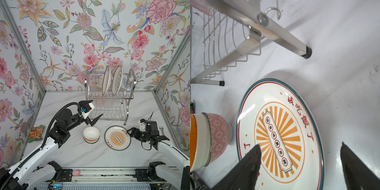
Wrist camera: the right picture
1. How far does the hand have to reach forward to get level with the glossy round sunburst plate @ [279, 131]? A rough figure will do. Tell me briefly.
The glossy round sunburst plate @ [279, 131] is 3 inches ahead.
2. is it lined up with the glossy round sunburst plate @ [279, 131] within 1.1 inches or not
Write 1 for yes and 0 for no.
0
